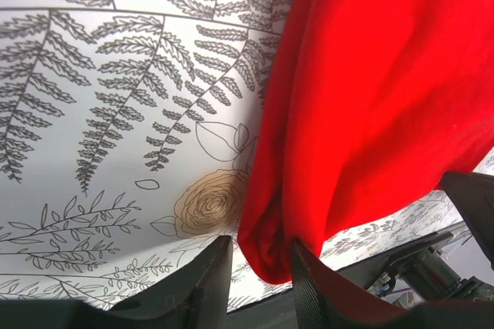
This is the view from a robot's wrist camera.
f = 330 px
the red cloth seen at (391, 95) side-to-side offset from the jaws = Right by 5.8 centimeters.
the red cloth approach depth from fingertips = 4.6 centimeters.
